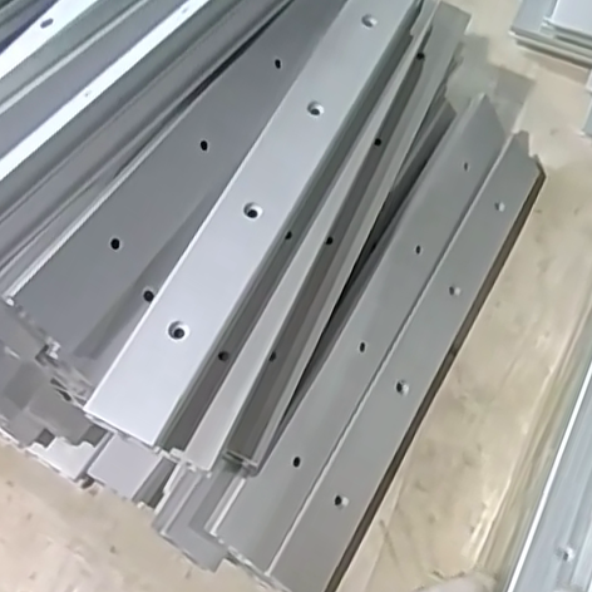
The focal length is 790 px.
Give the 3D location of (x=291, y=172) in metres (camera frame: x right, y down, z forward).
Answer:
(-0.002, -0.051, 0.328)

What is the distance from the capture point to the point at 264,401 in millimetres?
313

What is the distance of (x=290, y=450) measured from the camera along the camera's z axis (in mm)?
321

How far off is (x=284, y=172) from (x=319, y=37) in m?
0.080

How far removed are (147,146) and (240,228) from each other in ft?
0.162

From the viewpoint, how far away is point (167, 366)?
0.289 metres

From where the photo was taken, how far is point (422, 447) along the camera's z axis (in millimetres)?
366

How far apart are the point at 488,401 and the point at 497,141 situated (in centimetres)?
13.9

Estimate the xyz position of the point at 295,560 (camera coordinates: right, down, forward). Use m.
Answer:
(0.000, 0.107, 0.323)

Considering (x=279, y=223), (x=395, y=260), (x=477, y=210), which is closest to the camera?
(x=279, y=223)

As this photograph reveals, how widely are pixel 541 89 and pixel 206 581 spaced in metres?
0.336

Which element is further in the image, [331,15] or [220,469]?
[331,15]

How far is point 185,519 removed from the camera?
0.305m

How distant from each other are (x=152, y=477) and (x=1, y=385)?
0.263 feet

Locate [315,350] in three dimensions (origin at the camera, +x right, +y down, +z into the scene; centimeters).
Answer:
(0.8, 2.3, 33.2)

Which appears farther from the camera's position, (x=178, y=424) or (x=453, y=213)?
(x=453, y=213)

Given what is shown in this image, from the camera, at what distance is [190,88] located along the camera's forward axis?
325mm

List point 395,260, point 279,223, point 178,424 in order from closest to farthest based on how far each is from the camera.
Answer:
point 178,424
point 279,223
point 395,260

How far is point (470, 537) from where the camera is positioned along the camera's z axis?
0.349m

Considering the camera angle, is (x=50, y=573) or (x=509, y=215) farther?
(x=509, y=215)

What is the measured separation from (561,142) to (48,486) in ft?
1.083

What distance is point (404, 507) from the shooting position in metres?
0.354

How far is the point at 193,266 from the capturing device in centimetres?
30.8
